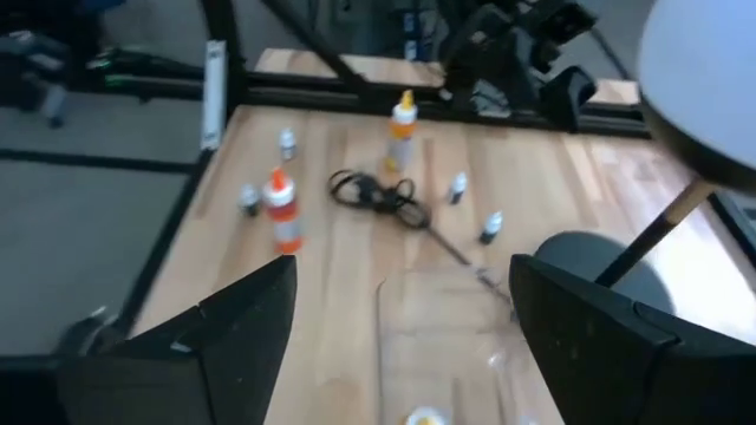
> Fingertips to the orange-capped bottle seen at (x=279, y=188), what's the distance? No need to be exact.
Around 0.30 m.
> In the direction the gripper is pointing, how far off is the yellow-capped bottle seen at (x=405, y=110)? No need to be exact.
Around 0.41 m.
